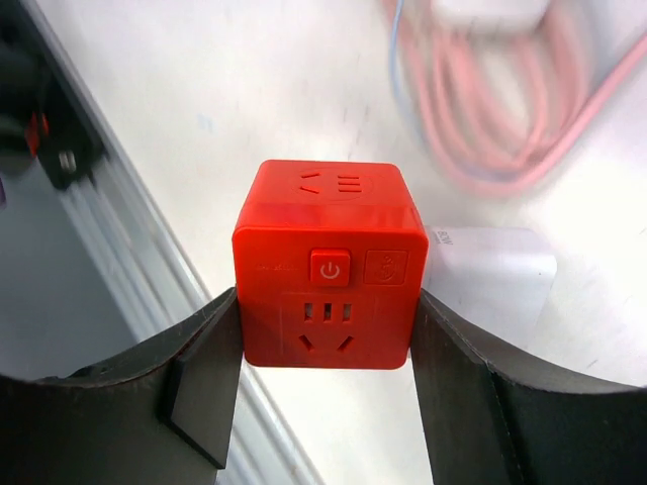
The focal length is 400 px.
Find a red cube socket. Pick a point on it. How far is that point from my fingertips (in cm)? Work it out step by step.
Where the fingertips would meet: pixel (327, 296), depth ~ 14.9 cm
Red cube socket: pixel (331, 243), depth ~ 11.6 cm
Ahead = object depth - fingertip depth = 11.6 - 14.9 = -3.3 cm
Right of the fingertips ~ 0.1 cm
Down from the fingertips ~ -2.0 cm
Total distance = sqrt(ahead**2 + right**2 + down**2) = sqrt((-3.3)**2 + 0.1**2 + (-2.0)**2) = 3.9 cm
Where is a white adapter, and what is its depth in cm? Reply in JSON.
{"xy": [492, 275], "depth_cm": 14.7}
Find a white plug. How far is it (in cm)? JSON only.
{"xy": [509, 17], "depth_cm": 19.2}
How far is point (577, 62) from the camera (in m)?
0.210
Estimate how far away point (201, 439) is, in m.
0.095
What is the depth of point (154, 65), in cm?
32.3
